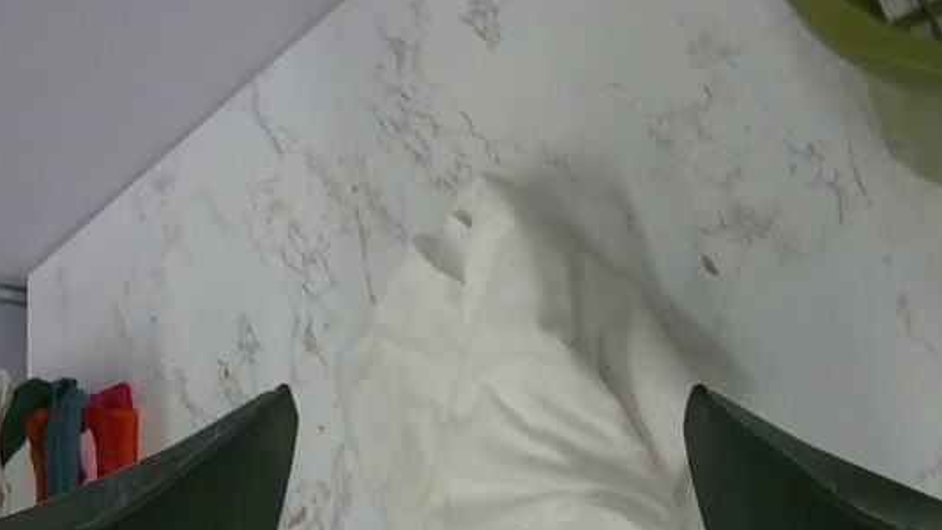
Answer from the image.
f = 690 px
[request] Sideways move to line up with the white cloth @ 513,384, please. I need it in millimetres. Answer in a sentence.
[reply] I need to move sideways to line up with the white cloth @ 513,384, and the move is 11 mm to the right.
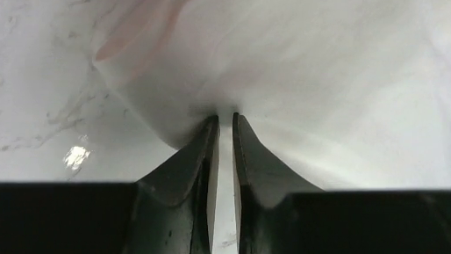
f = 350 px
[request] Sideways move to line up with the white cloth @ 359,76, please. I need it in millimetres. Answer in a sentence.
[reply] I need to move sideways to line up with the white cloth @ 359,76, and the move is 68 mm to the right.
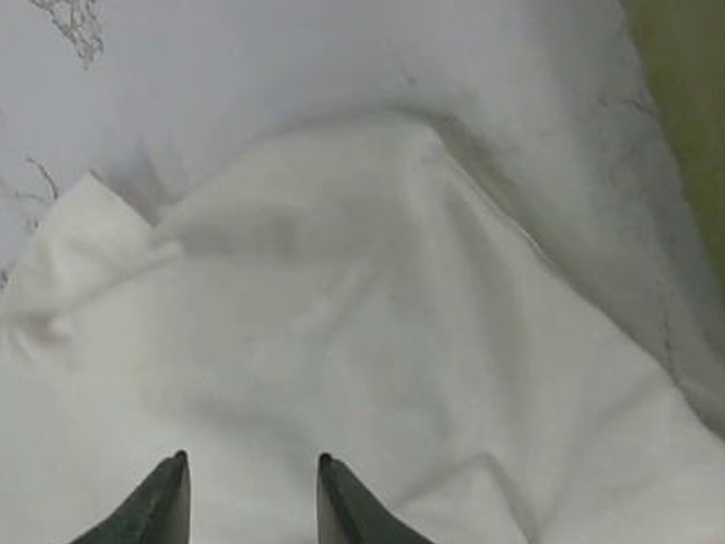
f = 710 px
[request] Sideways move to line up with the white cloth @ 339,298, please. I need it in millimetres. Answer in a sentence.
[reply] I need to move sideways to line up with the white cloth @ 339,298, and the move is 32 mm to the right.
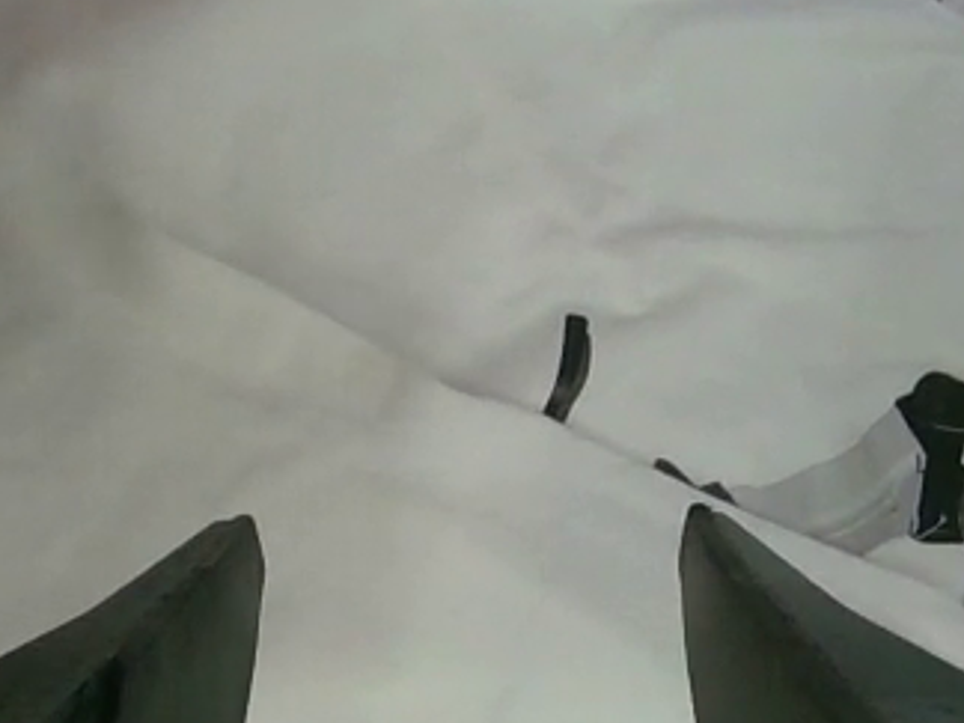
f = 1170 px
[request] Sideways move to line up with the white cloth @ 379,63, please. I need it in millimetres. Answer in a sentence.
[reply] I need to move sideways to line up with the white cloth @ 379,63, and the move is 23 mm to the left.
